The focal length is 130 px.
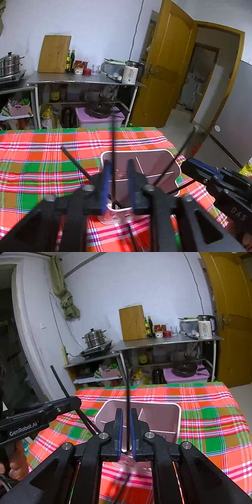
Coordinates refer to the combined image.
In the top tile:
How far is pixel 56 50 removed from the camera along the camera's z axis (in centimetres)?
100.7

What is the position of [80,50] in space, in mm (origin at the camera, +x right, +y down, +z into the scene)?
(-505, -865, 1188)

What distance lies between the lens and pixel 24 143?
320mm

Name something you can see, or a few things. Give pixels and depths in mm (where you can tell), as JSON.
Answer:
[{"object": "black chopstick", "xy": [113, 154]}, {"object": "table", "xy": [27, 170], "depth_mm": 246}, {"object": "pink basket", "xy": [177, 174], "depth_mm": 223}]

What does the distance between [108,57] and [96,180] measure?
1601 mm

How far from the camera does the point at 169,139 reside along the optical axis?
192.9 centimetres

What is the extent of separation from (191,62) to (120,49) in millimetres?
2474

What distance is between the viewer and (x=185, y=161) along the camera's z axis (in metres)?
0.140

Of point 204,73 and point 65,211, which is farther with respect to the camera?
point 204,73

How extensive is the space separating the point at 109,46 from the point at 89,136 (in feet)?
4.369

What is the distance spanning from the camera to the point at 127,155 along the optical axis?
8.95 inches

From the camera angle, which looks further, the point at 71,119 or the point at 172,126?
the point at 172,126

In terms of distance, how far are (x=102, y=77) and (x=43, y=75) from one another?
631 millimetres

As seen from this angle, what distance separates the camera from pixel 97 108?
1.349m

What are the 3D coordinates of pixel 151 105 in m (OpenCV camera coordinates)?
(0.359, -0.286, 1.726)

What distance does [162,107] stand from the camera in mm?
1876

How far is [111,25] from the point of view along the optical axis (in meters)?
1.158

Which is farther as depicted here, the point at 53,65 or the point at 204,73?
the point at 204,73
